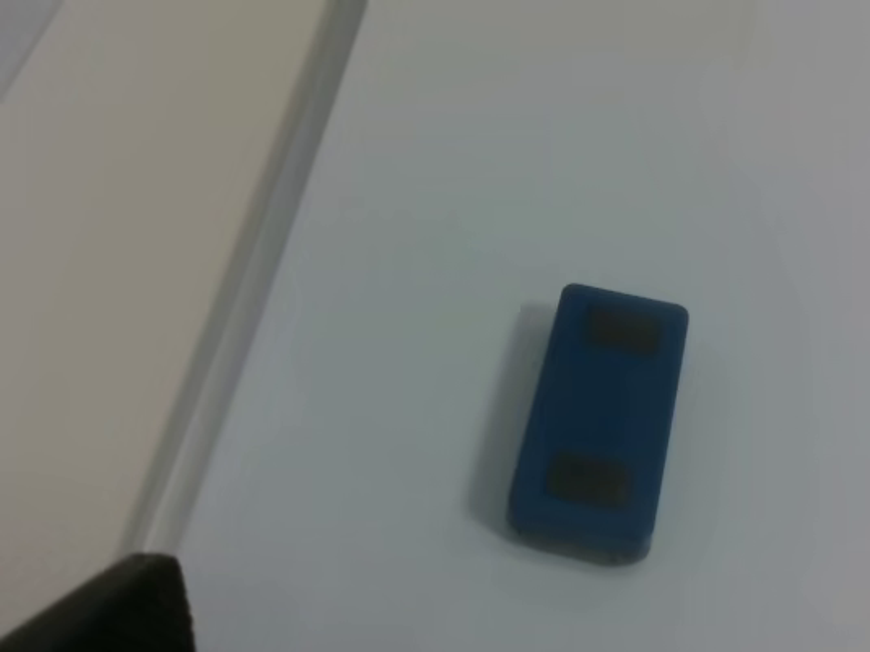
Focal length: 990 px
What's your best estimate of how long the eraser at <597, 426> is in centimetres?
11.1cm
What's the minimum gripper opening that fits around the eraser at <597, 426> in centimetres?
5.5cm
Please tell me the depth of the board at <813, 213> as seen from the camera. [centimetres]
46.7cm
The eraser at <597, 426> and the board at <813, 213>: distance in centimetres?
16.5cm
